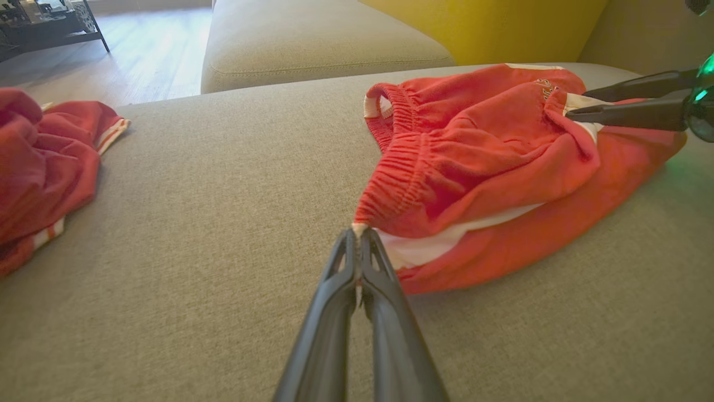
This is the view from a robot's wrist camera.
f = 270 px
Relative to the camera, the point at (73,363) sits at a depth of eleven centimetres.
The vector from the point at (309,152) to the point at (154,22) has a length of three hundred thirteen centimetres.
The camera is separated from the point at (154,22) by two hundred twenty-seven centimetres.
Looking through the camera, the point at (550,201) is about seventeen centimetres away.
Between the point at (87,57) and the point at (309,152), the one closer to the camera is the point at (309,152).
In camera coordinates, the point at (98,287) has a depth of fourteen centimetres.
